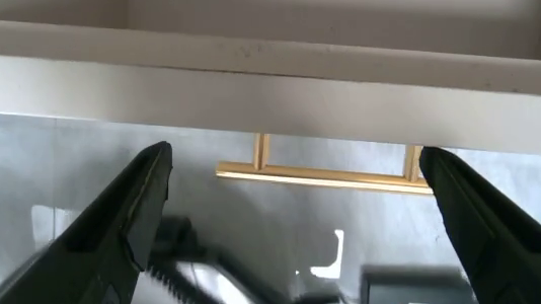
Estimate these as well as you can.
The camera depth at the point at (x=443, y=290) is 68.5 cm.
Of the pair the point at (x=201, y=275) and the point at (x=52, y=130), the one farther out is the point at (x=52, y=130).
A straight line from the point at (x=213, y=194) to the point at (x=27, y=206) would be 40.9 cm long.
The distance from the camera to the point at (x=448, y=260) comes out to 70.2 cm.
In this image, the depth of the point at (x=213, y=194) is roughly 70.5 cm.
